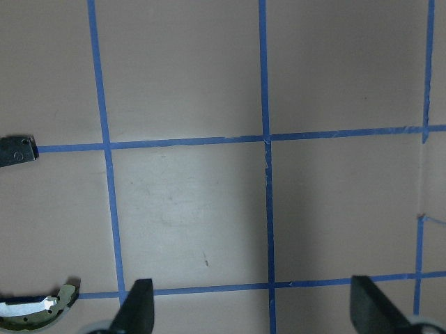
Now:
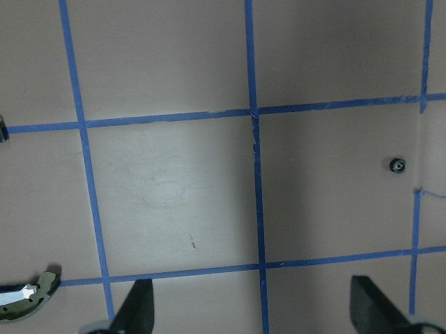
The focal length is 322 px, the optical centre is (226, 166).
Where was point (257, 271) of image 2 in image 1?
[266, 290]
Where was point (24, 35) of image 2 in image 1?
[60, 64]
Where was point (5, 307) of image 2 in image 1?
[25, 318]
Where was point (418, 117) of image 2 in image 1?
[420, 147]
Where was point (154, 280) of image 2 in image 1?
[167, 295]
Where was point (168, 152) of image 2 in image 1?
[186, 174]
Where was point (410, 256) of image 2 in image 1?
[414, 280]
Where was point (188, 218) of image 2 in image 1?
[202, 237]
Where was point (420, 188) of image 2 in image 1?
[423, 215]
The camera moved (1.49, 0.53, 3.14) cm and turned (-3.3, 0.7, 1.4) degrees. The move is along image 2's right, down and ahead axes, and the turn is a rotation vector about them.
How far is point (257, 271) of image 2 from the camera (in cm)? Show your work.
Same point in image 1: (266, 290)
Lens distortion: small
Without the rotation = (266, 290) rotated by (3.3, -0.7, -1.4) degrees = (264, 268)
Disparity in x = 264 - 257 = 7 px, too small to triangulate
Depth by eye ≈ 50.3 cm
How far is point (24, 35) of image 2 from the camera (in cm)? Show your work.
Same point in image 1: (60, 64)
Lens distortion: small
Without the rotation = (60, 64) rotated by (3.3, -0.7, -1.4) degrees = (49, 47)
Disparity in x = 49 - 24 = 25 px
Pixels from centre = 49 - 226 = -177 px
Depth = (focal length * move right - pixels from centre * move ahead) / disparity = (322 * 1.49 - (-177) * 3.14) / 25 = (479.78 - (-555.78)) / 25 = 1035.56 / 25 = 41.4 cm
